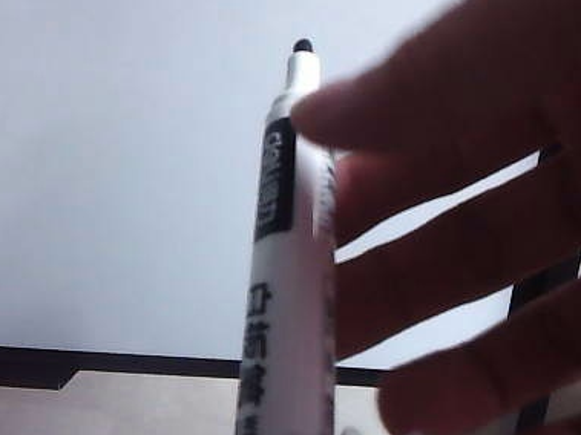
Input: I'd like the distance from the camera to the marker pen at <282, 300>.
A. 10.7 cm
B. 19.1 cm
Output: A.
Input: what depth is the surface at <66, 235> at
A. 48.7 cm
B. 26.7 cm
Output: A.
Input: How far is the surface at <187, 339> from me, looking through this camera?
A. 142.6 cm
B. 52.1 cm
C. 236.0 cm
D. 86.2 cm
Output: B.
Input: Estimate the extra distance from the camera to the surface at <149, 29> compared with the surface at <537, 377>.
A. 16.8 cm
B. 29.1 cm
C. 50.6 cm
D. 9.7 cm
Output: B.
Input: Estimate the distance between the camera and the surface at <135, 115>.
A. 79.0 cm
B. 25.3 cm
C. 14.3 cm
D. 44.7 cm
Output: D.
